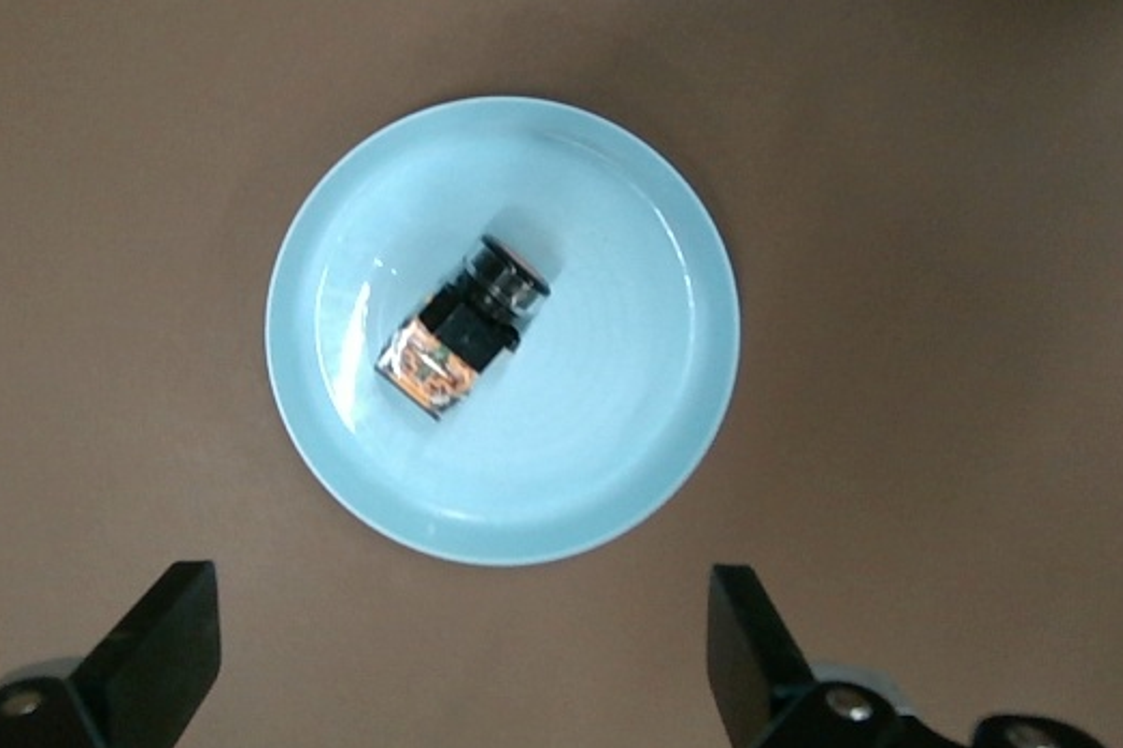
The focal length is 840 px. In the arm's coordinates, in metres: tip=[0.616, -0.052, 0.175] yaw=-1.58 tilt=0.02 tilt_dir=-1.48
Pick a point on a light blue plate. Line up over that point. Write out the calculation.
Light blue plate: pixel (588, 424)
Spot straight below the gripper: (482, 409)
Gap right in the picture ≈ 0.044 m
Gap up in the picture ≈ -0.008 m
Picture right, in the arm's axes = (cos(yaw), sin(yaw)) = (cos(-1.58), sin(-1.58)) = (-0.009, -1.000)
Picture up, in the arm's axes = (-sin(yaw), cos(yaw)) = (1.000, -0.009)
Move = gap right × picture right + gap up × picture up = 0.044 × (-0.009, -1.000) + (-0.008) × (1.000, -0.009) = (-0.008, -0.044) m
Target = tip + move = (0.616, -0.052) + (-0.008, -0.044) = (0.608, -0.096) m
Length of the move = √((-0.008)² + (-0.044)²) = 0.045 m
Already lined up (within 0.02 m)? 0.045 ≥ 0.02, so no
